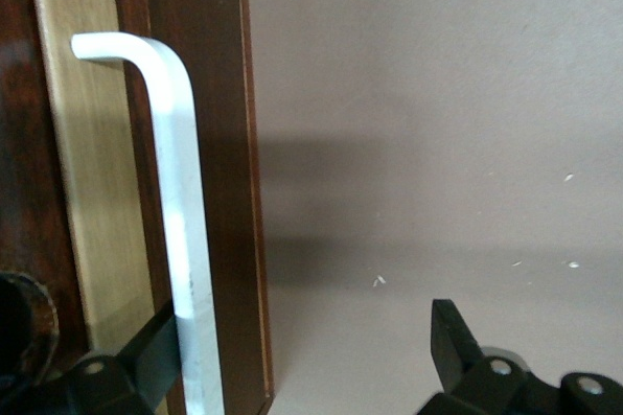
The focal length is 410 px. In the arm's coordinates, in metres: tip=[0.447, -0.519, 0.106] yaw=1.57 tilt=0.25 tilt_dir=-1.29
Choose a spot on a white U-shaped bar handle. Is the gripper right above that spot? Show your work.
White U-shaped bar handle: pixel (159, 64)
Where the gripper would land: (362, 233)
Offset right in the image ≈ -0.028 m
Offset up in the image ≈ 0.099 m
Image right, in the arm's axes = (cos(yaw), sin(yaw)) = (cos(1.57), sin(1.57)) = (0.001, 1.000)
Image up, in the arm's axes = (-sin(yaw), cos(yaw)) = (-1.000, 0.001)
Move = offset right × image right + offset up × image up = -0.028 × (0.001, 1.000) + 0.099 × (-1.000, 0.001) = (-0.099, -0.028) m
Goal = tip + move = (0.447, -0.519) + (-0.099, -0.028) = (0.348, -0.547) m
Length of the move = √((-0.099)² + (-0.028)²) = 0.103 m
Lined up (within 0.02 m)? 0.103 ≥ 0.02, so no
